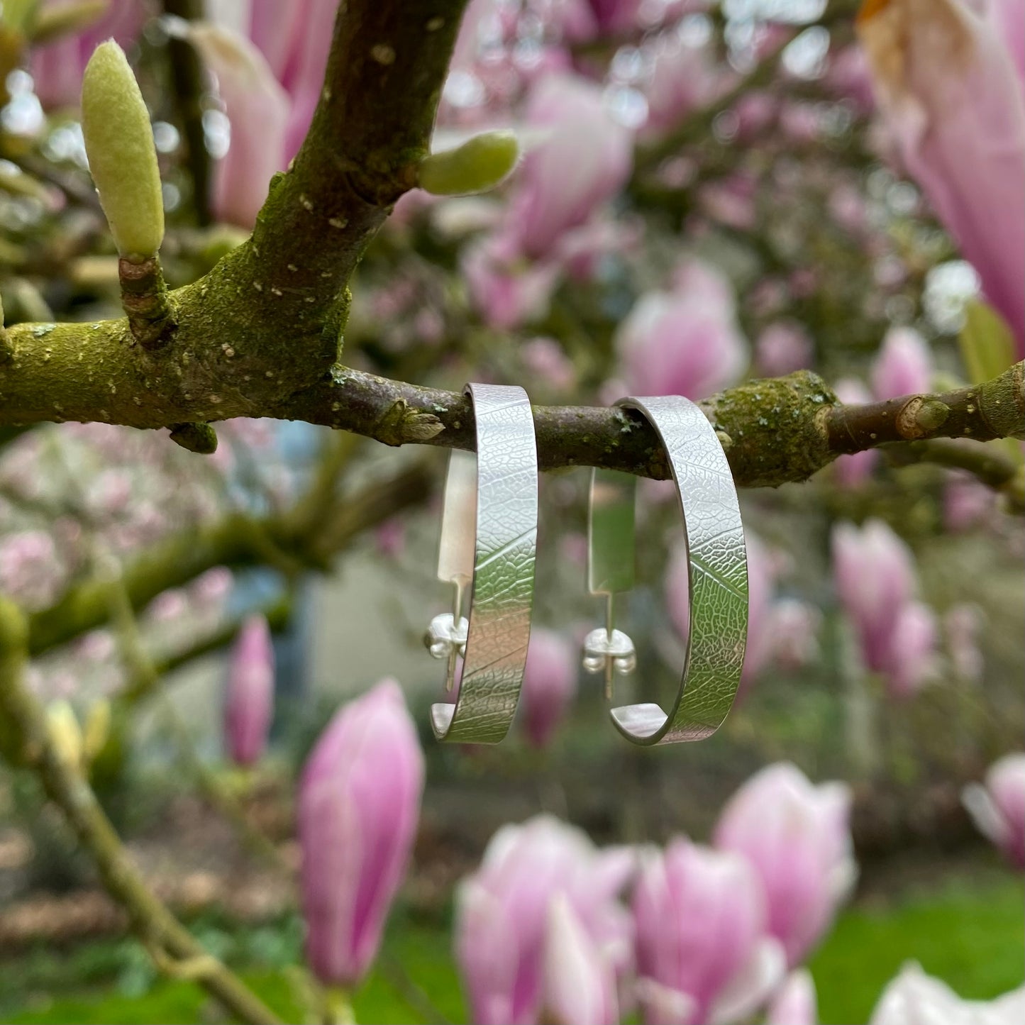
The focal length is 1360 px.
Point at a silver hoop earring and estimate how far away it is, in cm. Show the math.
Location: (489, 566)
Opposite edges: (474, 741), (501, 387)
Apparent span = √((501 − 474)² + (741 − 387)²) = 355 px
True span ≈ 3.4 cm
Depth = focal length × true span / apparent span = 1360 × 3.4 / 355 = 13.0 cm
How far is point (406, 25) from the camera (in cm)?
10.7
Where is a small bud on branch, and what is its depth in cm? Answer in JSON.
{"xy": [470, 165], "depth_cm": 11.5}
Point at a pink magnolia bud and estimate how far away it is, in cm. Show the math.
Location: (357, 830)
Opposite edges: (332, 984), (384, 679)
Apparent span = √((384 − 332)² + (984 − 679)²) = 309 px
True span ≈ 6.3 cm
Depth = focal length × true span / apparent span = 1360 × 6.3 / 309 = 27.7 cm
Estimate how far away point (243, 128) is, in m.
0.219
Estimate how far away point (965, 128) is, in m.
0.191
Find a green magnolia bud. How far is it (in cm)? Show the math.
Location: (121, 152)
Opposite edges: (101, 43), (142, 258)
Apparent span = √((142 − 101)² + (258 − 43)²) = 219 px
True span ≈ 2.0 cm
Depth = focal length × true span / apparent span = 1360 × 2.0 / 219 = 12.4 cm
